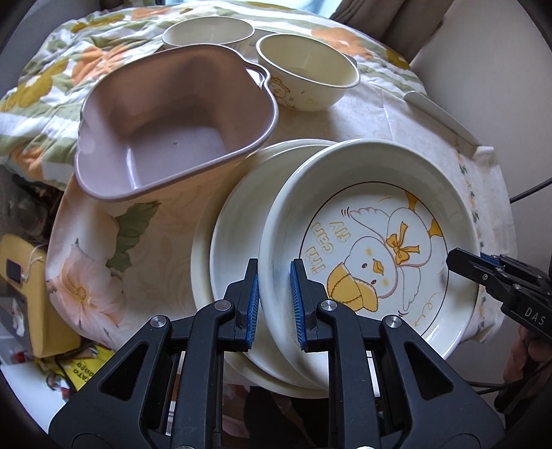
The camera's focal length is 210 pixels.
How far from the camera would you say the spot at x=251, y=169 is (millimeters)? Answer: 141 millimeters.
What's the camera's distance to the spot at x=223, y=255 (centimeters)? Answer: 12.1 centimeters.
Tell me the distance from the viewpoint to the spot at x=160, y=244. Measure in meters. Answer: 0.145 meters.
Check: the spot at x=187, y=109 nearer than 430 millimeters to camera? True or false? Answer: True.
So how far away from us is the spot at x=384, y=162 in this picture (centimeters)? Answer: 14.8 centimeters.
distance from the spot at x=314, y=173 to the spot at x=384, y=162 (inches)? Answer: 2.5 inches.
